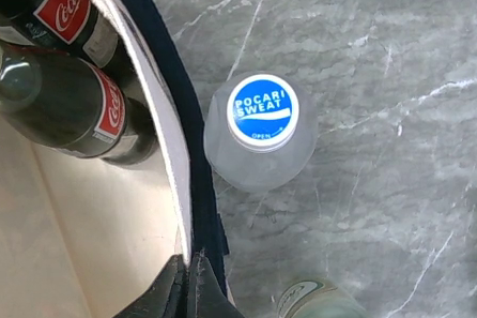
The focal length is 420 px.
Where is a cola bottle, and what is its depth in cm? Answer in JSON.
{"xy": [59, 99], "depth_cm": 20.9}
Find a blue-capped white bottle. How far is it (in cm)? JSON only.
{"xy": [261, 124], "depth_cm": 17.2}
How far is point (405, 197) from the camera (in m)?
0.365
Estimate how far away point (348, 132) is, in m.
0.368
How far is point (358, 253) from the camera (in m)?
0.372
